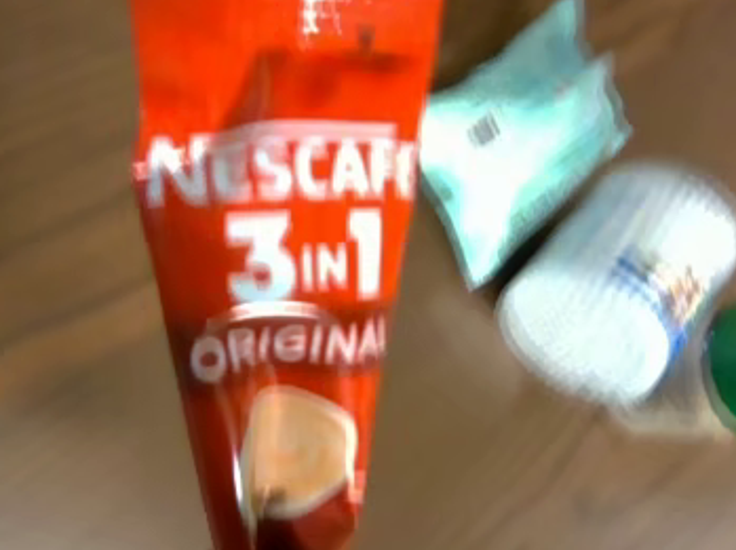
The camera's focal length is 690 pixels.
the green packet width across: 73 millimeters.
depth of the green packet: 309 millimeters.
